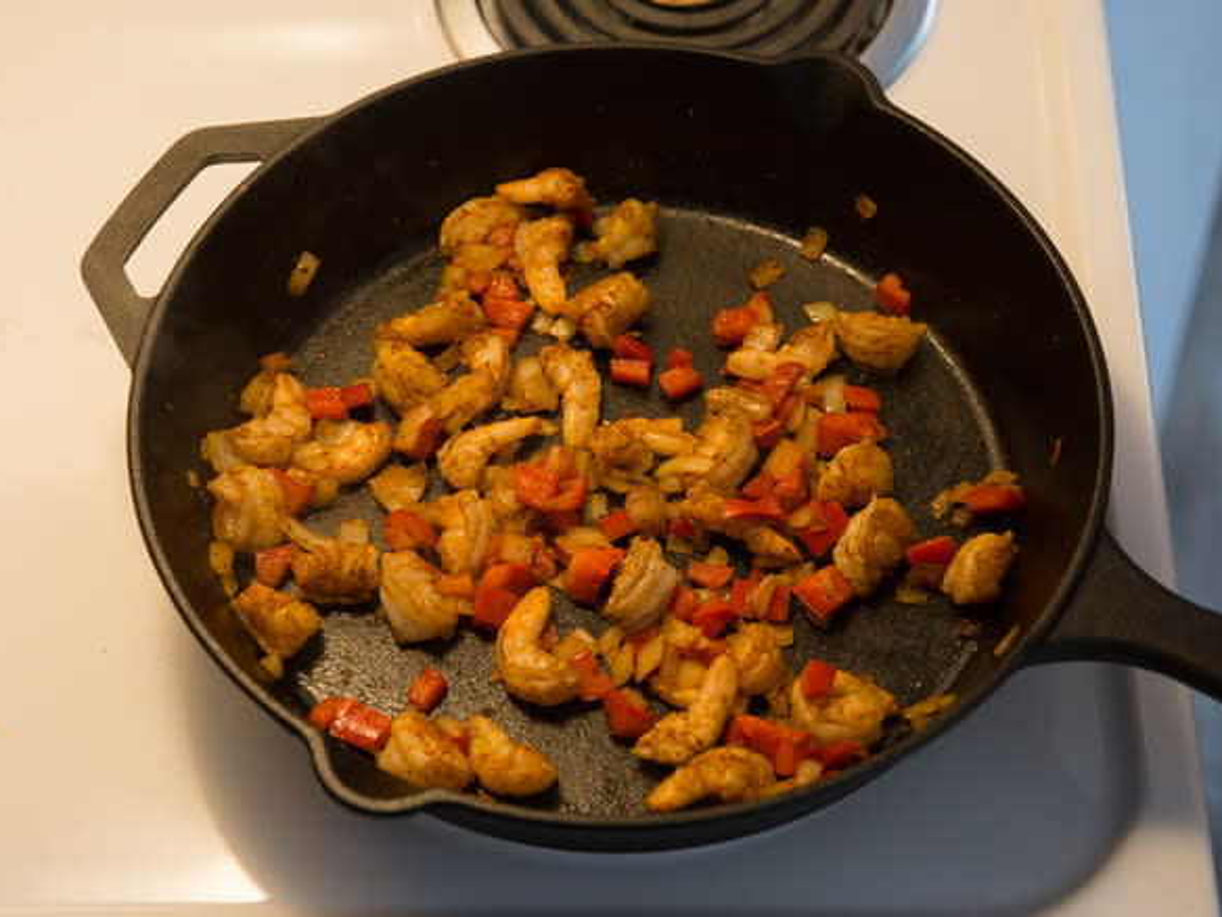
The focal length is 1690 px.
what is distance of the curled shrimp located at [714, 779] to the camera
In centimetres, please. ~52.0 cm.
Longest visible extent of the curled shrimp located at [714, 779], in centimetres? ~4.1 cm.
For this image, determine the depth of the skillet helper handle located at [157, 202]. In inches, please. ~22.3 in.
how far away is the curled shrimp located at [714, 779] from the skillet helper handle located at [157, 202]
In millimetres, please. ~264 mm.
